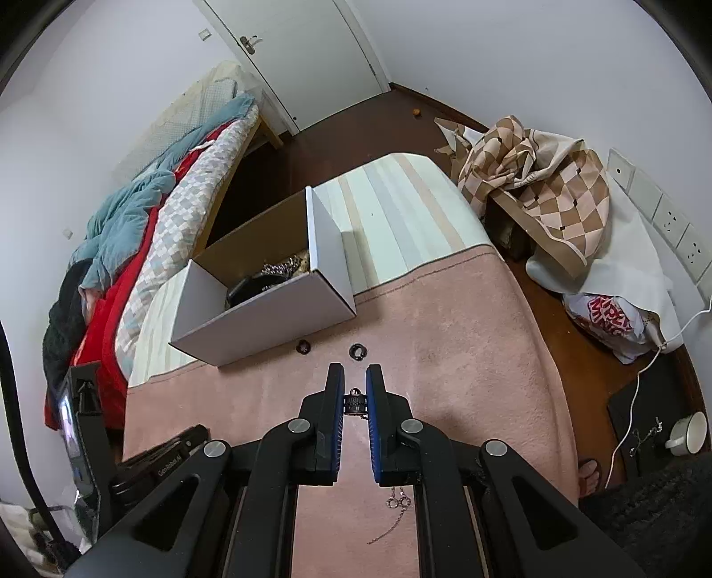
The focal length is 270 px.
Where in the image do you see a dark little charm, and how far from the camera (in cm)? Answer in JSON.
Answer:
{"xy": [354, 403], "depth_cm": 10.1}

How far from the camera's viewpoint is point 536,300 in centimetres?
57.9

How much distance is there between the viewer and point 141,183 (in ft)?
2.67

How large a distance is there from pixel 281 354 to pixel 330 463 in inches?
7.97

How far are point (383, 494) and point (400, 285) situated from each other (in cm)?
17.0

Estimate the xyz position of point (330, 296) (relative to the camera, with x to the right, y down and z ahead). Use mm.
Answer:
(-18, -4, 211)

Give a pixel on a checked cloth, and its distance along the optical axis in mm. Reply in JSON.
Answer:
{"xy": [533, 178], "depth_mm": 482}

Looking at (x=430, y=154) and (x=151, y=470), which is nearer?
(x=151, y=470)

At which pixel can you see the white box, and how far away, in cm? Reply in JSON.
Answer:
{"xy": [268, 311], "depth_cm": 21.3}

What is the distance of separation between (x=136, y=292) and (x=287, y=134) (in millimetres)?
2064

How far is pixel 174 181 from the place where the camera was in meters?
0.85

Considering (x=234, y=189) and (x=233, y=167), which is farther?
(x=234, y=189)

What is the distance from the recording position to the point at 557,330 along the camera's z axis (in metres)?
0.52

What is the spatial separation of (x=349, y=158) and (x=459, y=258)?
1.33 metres

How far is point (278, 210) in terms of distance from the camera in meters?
0.27

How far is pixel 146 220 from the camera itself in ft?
2.18

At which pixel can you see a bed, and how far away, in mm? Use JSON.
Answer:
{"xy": [146, 231], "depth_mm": 642}

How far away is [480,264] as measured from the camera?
214 millimetres

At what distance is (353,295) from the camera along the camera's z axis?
0.25 metres

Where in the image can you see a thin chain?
(395, 524)

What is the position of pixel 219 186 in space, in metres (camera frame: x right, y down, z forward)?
(-0.500, -0.429, 0.865)

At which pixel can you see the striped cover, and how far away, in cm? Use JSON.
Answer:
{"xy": [399, 208], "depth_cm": 28.5}

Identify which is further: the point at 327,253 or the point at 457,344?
the point at 327,253
